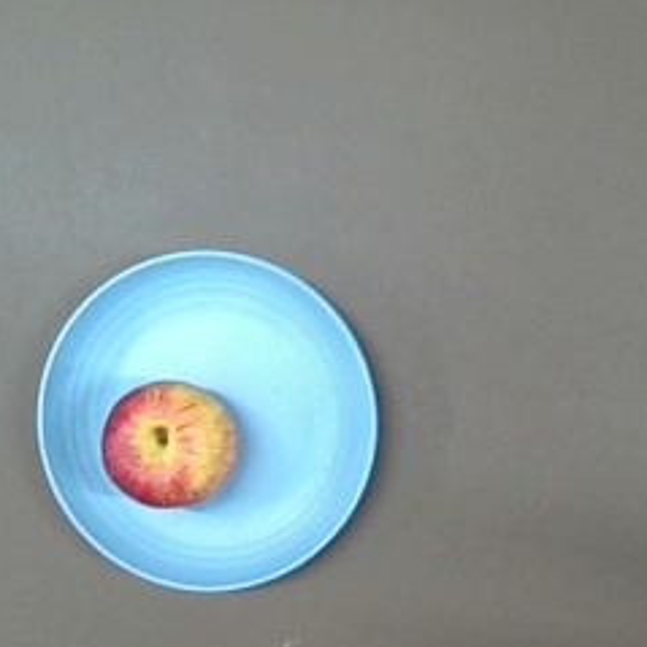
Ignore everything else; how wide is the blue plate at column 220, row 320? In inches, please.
7.8 in
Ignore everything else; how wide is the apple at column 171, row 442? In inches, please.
2.8 in
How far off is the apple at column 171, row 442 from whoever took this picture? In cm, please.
57.5 cm
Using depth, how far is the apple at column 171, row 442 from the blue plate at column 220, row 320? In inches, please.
3.6 in
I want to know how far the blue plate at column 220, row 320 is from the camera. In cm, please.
62.6 cm
